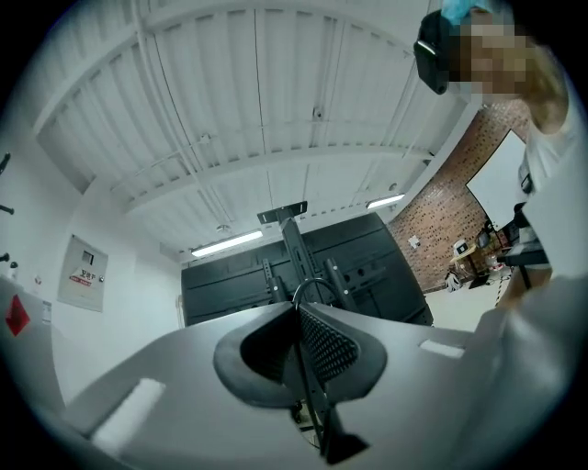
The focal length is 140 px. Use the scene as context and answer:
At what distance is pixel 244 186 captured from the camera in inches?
68.55

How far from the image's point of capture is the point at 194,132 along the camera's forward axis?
3.134ft

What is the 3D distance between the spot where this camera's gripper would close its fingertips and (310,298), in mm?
394

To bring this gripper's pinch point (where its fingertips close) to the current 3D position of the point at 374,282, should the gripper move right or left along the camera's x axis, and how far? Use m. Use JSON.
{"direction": "right", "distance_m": 0.312}

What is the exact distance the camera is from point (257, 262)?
63.6cm

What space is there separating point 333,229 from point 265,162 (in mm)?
1140

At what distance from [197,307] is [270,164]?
144.3cm

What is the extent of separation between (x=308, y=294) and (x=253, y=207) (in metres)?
1.92

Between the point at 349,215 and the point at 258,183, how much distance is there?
2.24 metres

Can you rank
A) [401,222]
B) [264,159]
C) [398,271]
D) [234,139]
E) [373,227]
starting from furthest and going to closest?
[401,222] → [264,159] → [234,139] → [373,227] → [398,271]

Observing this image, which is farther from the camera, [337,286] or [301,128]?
[301,128]

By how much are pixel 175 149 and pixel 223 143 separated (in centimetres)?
50.3

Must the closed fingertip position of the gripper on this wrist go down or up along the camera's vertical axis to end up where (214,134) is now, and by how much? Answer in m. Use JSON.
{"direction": "up", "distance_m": 1.025}

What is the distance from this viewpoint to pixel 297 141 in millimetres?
1419

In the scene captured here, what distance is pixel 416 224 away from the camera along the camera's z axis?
2.85 m

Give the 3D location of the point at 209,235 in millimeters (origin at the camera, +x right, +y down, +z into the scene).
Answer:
(-1517, 7, 2320)

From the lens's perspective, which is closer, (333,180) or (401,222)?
(333,180)

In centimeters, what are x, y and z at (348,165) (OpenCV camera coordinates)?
(89.3, -109.2, 194.7)

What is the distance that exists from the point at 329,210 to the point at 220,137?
7.988ft

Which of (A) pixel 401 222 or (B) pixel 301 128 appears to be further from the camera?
(A) pixel 401 222

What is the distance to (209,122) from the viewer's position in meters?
0.94

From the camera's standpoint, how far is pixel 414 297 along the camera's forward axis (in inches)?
19.39

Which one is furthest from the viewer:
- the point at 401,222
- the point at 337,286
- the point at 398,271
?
the point at 401,222

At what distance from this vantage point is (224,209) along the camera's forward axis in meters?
1.96

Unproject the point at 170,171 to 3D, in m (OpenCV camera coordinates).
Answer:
(-1.334, -0.706, 1.150)

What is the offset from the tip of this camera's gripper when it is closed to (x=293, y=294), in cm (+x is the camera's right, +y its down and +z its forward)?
(-0.1, 16.2, 36.9)

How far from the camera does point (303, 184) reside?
2064mm
